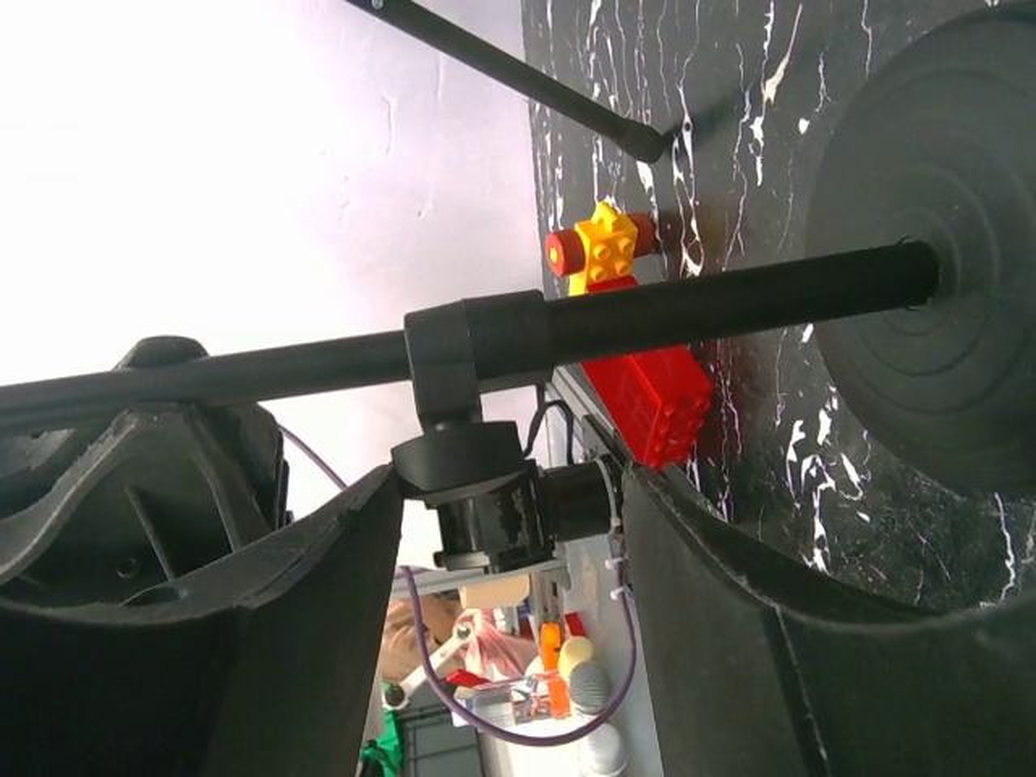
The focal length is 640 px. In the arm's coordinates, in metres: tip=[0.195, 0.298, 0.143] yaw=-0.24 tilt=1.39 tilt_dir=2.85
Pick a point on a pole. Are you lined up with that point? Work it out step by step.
Pole: pixel (714, 300)
Spot straight below the gripper: (939, 415)
Offset right in the image ≈ -0.017 m
Offset up in the image ≈ 0.033 m
Image right, in the arm's axes = (cos(yaw), sin(yaw)) = (cos(-0.24), sin(-0.24)) = (0.971, -0.238)
Image up, in the arm's axes = (-sin(yaw), cos(yaw)) = (0.238, 0.971)
Move = offset right · image right + offset up · image up = -0.017 · (0.971, -0.238) + 0.033 · (0.238, 0.971) = (-0.009, 0.036) m
Goal = tip + move = (0.195, 0.298) + (-0.009, 0.036) = (0.186, 0.334) m
Length of the move = √((-0.009)² + 0.036²) = 0.037 m
Lined up (within 0.02 m)? 0.037 ≥ 0.02, so no
